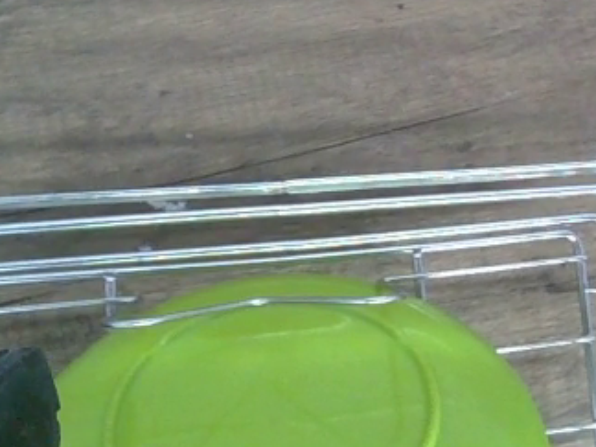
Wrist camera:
fingertip offset to the lime-green plate at (295, 433): 2.4cm to the left; 7.8cm down; 6.3cm forward.
